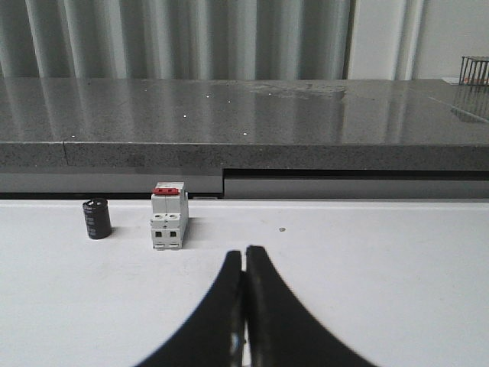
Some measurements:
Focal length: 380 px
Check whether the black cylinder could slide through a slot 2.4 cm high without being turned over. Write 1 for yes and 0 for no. 0
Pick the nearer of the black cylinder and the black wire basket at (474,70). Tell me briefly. Going with the black cylinder.
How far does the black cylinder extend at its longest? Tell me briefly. Around 5.3 cm long.
